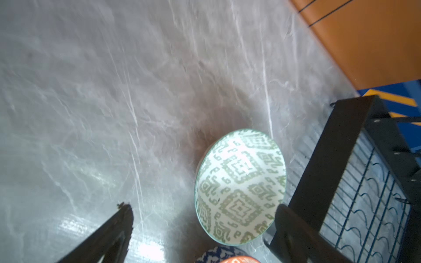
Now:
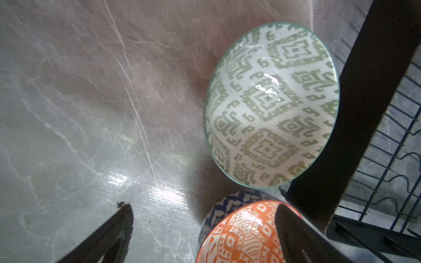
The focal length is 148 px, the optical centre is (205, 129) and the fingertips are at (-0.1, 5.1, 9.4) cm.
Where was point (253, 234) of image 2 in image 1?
out of view
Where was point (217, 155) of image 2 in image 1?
[202, 217]
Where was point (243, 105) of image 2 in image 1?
[222, 170]
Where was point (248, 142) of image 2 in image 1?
[225, 201]
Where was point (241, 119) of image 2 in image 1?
[221, 181]
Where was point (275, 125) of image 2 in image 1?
[246, 187]
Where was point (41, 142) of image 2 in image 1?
[46, 199]
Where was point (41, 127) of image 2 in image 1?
[51, 185]
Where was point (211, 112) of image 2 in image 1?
[198, 177]
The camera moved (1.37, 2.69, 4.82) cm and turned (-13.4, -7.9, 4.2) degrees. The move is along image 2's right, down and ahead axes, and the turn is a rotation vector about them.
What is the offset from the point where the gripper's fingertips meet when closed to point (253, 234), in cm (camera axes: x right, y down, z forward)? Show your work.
In image 1: out of view, so can't triangulate
Depth: about 19.1 cm
Right of the camera: about 6.3 cm
Down from the camera: about 12.8 cm
From the fingertips = (right, down, depth) - fingertips = (6.3, 12.8, 19.1) - (-0.1, 5.1, 9.4) = (6.4, 7.7, 9.7) cm
If I closed now, would that point be between the fingertips? no
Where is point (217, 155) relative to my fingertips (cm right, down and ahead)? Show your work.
In image 1: (202, 217)
Lens distortion: small, but non-square pixels can throw off triangulation
Depth: about 11.3 cm
Right of the camera = (x - centre x) * depth / focal length = (217 - 205) * 11.3 / 148 = 0.9 cm
Down from the camera = (y - centre y) * depth / focal length = (155 - 129) * 11.3 / 148 = 2.0 cm
From the fingertips = (right, down, depth) - fingertips = (0.9, 2.0, 11.3) - (-0.1, 5.1, 9.4) = (1.0, -3.1, 1.9) cm
If I closed now, would that point be between the fingertips? no
